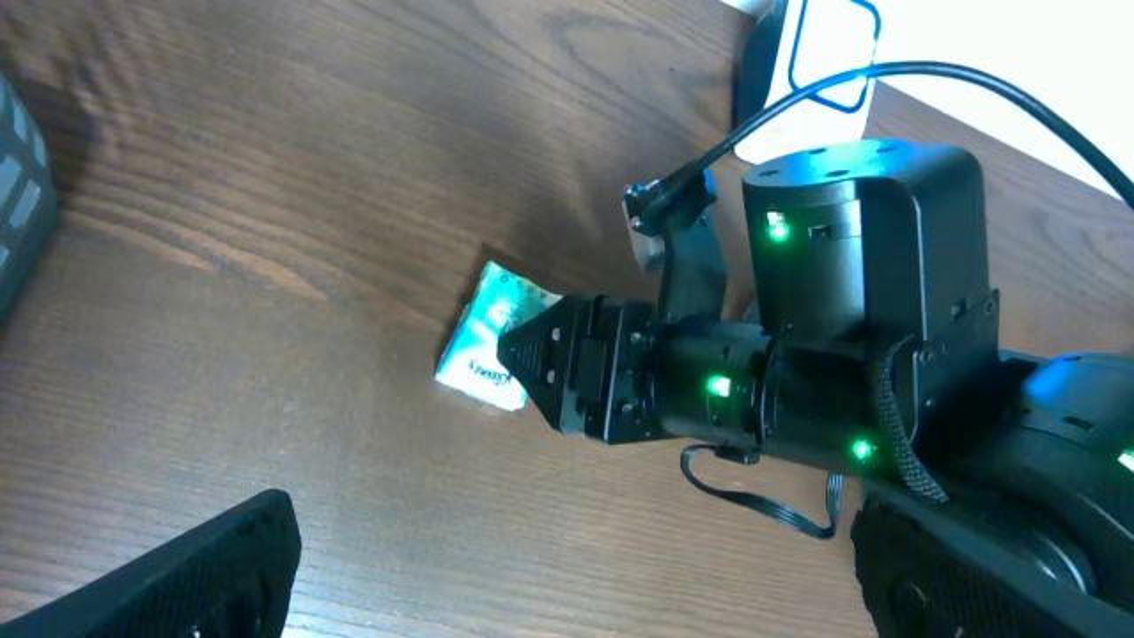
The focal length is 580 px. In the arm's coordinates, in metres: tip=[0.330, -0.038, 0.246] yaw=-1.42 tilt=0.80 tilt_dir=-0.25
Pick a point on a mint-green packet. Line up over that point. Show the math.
Mint-green packet: at (509, 300)
Going straight down, the gripper lands at: (403, 490)
Offset right in the picture ≈ 0.048 m
Offset up in the picture ≈ 0.108 m
Picture right, in the arm's axes = (cos(yaw), sin(yaw)) = (cos(-1.42), sin(-1.42)) = (0.150, -0.989)
Picture up, in the arm's axes = (-sin(yaw), cos(yaw)) = (0.989, 0.150)
Move = offset right * picture right + offset up * picture up = 0.048 * (0.150, -0.989) + 0.108 * (0.989, 0.150) = (0.114, -0.031) m
Target = tip + move = (0.330, -0.038) + (0.114, -0.031) = (0.444, -0.069) m
Length of the move = sqrt(0.114^2 + (-0.031)^2) = 0.118 m
Lined up already (within 0.02 m)? 0.118 >= 0.02, so no
